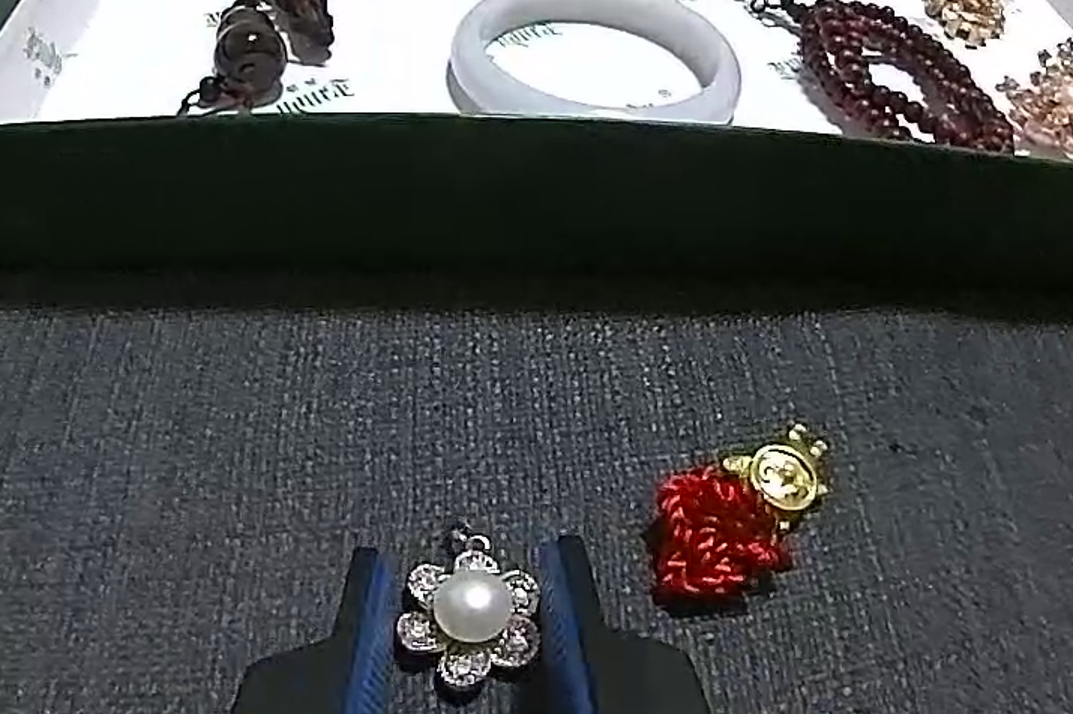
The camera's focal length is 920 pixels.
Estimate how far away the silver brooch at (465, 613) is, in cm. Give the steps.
Actual size ≈ 2.1 cm
Opposite edges: (418, 567), (523, 668)
Apparent size = √((523 − 418)² + (668 − 567)²) = 146 px
Depth = focal length × actual size / apparent size = 920 × 2.1 / 146 = 13.2 cm
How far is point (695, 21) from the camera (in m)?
0.217
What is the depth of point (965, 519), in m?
0.141
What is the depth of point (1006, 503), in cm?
14.3
